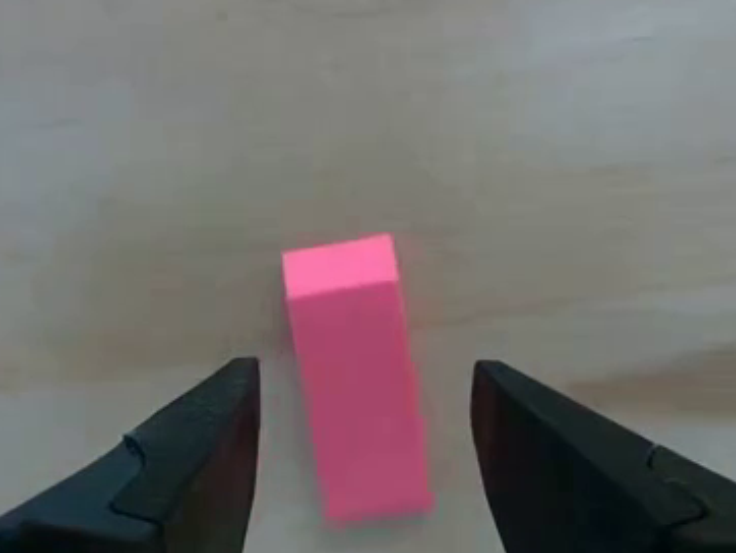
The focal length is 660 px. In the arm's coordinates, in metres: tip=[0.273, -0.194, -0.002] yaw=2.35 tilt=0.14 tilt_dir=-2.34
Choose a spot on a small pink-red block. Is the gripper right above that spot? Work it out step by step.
Small pink-red block: at (344, 342)
Where the gripper would land: (376, 383)
Error right in the picture ≈ -0.006 m
Error up in the picture ≈ 0.008 m
Picture right, in the arm's axes = (cos(yaw), sin(yaw)) = (cos(2.35), sin(2.35)) = (-0.703, 0.711)
Picture up, in the arm's axes = (-sin(yaw), cos(yaw)) = (-0.711, -0.703)
Move = error right × picture right + error up × picture up = -0.006 × (-0.703, 0.711) + 0.008 × (-0.711, -0.703) = (-0.001, -0.010) m
New position = tip + move = (0.273, -0.194) + (-0.001, -0.010) = (0.272, -0.204) m
Length of the move = √((-0.001)² + (-0.010)²) = 0.010 m
Lined up (within 0.02 m)? 0.010 < 0.02, so yes
